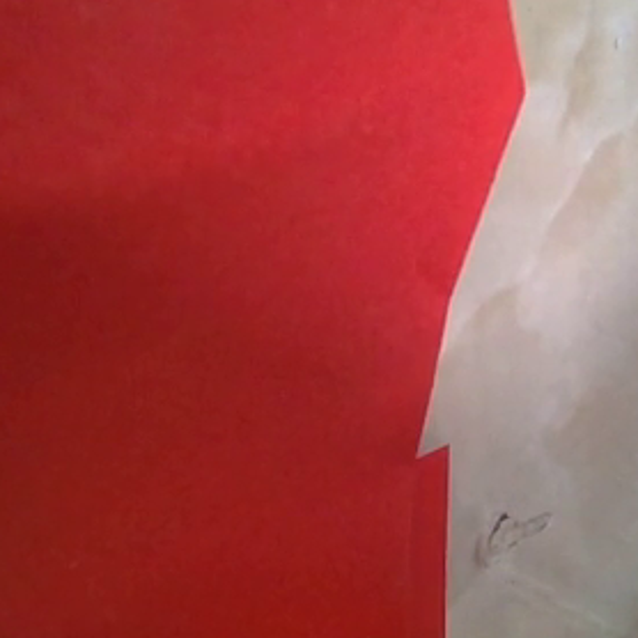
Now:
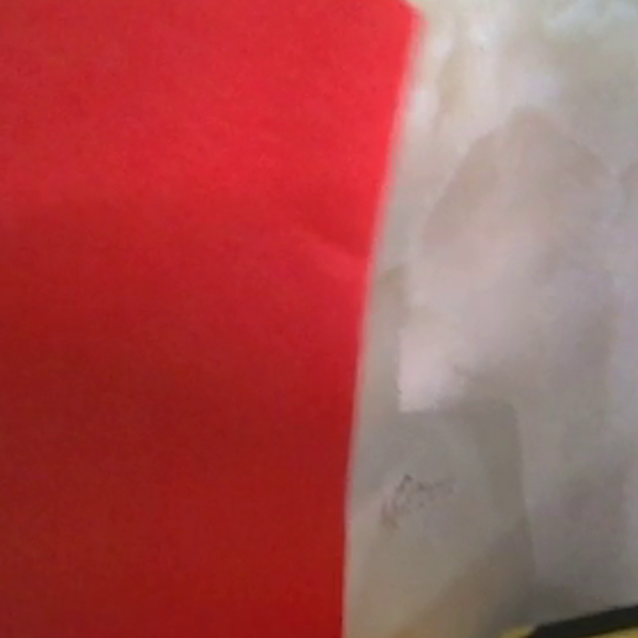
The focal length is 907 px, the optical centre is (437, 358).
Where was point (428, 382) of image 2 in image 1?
[532, 411]
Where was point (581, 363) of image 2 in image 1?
out of view
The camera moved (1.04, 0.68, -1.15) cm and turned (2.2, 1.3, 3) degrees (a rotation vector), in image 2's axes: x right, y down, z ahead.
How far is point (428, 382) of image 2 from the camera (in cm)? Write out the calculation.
Match in image 1: (532, 411)
Lens distortion: small
With the camera's turn undone = (532, 411) rotated by (-2.2, -1.3, -3) degrees = (515, 441)
Parallax in x = 515 − 428 = 87 px
Pixels from centre = 515 − 437 = 78 px
Depth = (focal length × move right − pixels from centre × move ahead) ÷ parallax = (907 × 1.04 − 78 × (-1.15)) ÷ 87 = (943.28 − (-89.7)) ÷ 87 = 1032.98 ÷ 87 = 11.9 cm
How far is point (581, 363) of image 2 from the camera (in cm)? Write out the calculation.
Match in image 1: out of view, so can't triangulate
Estimated depth ≈ 14.7 cm
